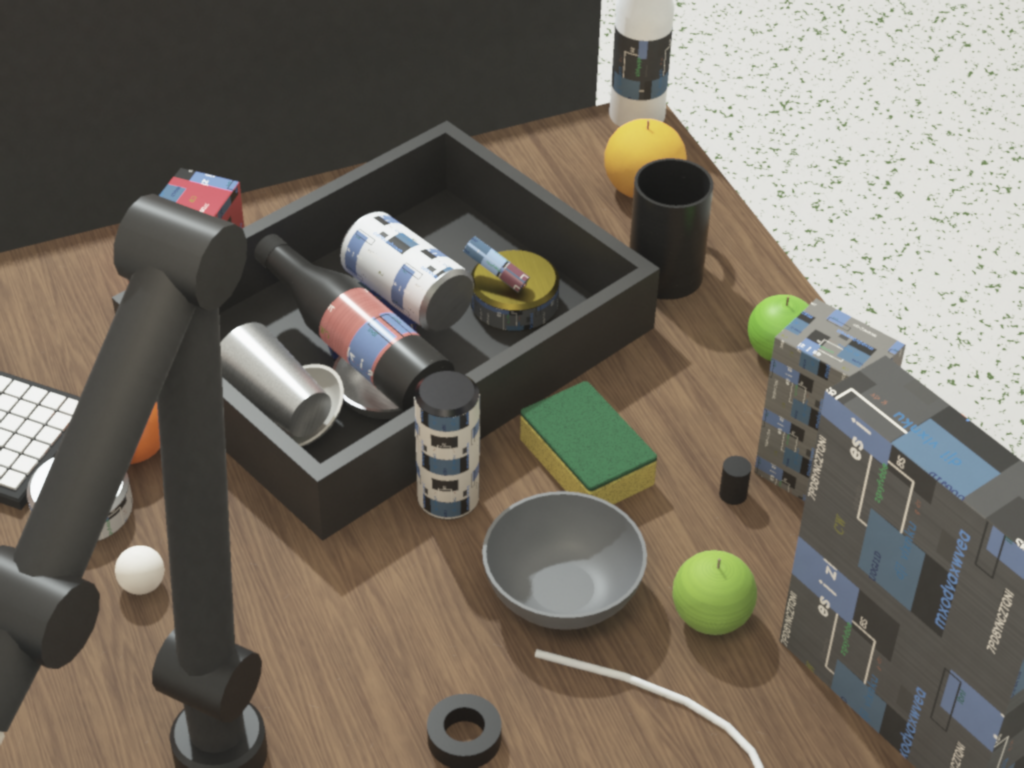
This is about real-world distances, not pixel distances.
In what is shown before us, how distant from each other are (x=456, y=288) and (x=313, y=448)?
7.70 inches

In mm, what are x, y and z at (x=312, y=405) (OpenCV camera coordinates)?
(-173, 19, 1635)

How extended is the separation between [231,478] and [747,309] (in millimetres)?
523

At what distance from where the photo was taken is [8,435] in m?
1.663

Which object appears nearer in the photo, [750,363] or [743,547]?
[743,547]

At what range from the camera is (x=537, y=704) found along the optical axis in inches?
58.56

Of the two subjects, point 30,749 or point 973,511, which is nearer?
point 973,511

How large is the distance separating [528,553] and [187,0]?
740 millimetres

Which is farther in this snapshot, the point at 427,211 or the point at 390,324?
the point at 427,211

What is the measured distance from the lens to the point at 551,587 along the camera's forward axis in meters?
1.566

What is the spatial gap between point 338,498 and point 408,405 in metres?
0.109

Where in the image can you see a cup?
(273, 380)

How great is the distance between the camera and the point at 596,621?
1.504 metres

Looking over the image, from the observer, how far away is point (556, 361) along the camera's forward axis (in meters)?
1.708

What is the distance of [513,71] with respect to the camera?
2.189 meters

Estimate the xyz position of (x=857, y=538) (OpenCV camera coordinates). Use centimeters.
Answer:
(25.2, 11.3, 137.9)

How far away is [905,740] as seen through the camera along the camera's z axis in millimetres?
1445

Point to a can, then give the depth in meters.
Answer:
(407, 271), 1.713 meters

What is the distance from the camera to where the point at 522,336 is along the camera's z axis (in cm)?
178.2
